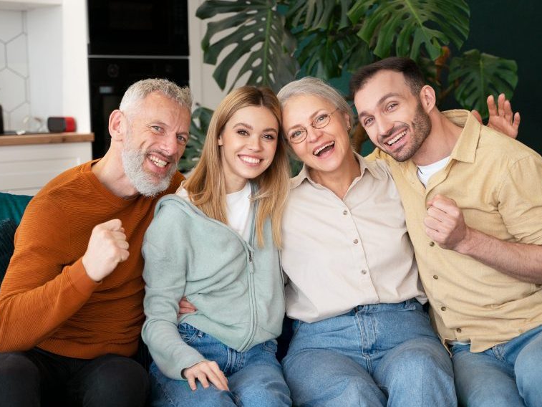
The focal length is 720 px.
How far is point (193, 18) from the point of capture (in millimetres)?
4691

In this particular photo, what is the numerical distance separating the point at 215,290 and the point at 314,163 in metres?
0.47

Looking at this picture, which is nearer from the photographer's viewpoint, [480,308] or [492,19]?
[480,308]

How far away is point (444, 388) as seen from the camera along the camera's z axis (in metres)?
1.84

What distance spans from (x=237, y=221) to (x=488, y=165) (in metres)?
0.73

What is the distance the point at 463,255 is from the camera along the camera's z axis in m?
2.05

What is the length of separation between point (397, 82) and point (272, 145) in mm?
413

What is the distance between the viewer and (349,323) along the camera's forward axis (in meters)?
2.05

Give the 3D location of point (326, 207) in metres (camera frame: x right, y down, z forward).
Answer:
(0.16, 0.01, 2.13)

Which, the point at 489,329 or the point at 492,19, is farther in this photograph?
the point at 492,19

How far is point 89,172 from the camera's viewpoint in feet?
6.65

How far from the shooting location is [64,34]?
4457 mm

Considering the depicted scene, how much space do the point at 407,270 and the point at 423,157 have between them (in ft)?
1.11

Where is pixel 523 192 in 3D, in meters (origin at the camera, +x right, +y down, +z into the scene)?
(0.70, -0.03, 2.00)

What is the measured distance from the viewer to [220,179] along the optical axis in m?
2.12

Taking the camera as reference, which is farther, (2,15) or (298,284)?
(2,15)

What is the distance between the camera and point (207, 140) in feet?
6.95

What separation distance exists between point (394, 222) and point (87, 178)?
90cm

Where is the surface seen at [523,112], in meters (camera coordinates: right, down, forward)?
(1.96, -0.71, 5.58)

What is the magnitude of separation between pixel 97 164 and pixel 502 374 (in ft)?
4.24

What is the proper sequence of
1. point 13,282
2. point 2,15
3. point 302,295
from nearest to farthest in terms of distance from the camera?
1. point 13,282
2. point 302,295
3. point 2,15

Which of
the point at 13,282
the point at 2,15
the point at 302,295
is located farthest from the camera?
the point at 2,15

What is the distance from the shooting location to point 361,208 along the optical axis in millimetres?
2130
